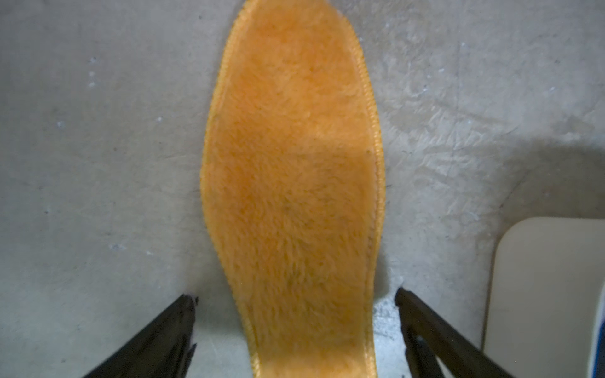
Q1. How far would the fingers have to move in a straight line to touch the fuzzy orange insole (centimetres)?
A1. 5.5

